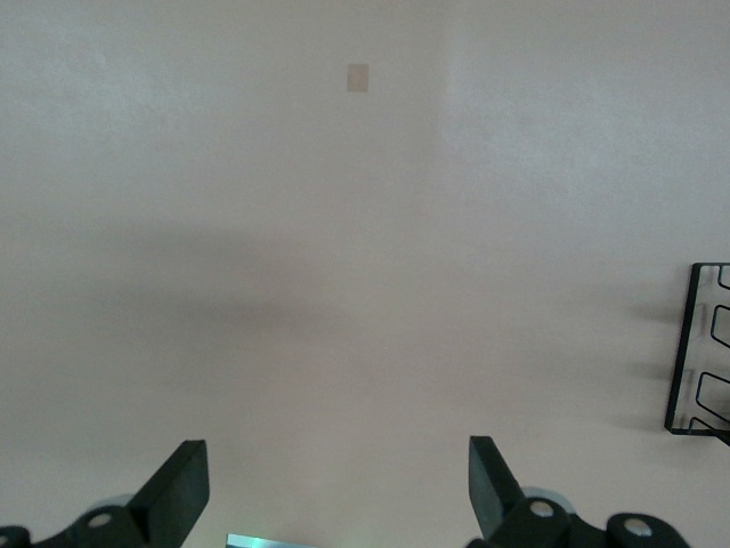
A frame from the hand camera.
[request] How much distance separates the camera from the point at 229,236?
a: 1530 mm
b: 2560 mm
c: 914 mm
d: 546 mm
[reply] d
[request] Which is nearest the camera out of the point at 134,532 and the point at 104,135?
a: the point at 134,532
b: the point at 104,135
[reply] a
[request] depth of the point at 337,228
a: 1107 mm
b: 376 mm
c: 773 mm
d: 539 mm
[reply] d
[request] How far is the point at 702,222 from where the picture was taken?
a: 1054 mm
b: 523 mm
[reply] b
[request] Depth estimate for the point at 566,99, please.
a: 4060 mm
b: 1003 mm
c: 498 mm
d: 2018 mm
[reply] c
[request] What's the 3D distance the point at 566,99 to the point at 134,532?
a: 253 mm
b: 552 mm
[reply] b
[request] For this image, determine the depth of the point at 537,142.
a: 510 mm
b: 161 mm
c: 287 mm
d: 91 mm
[reply] a
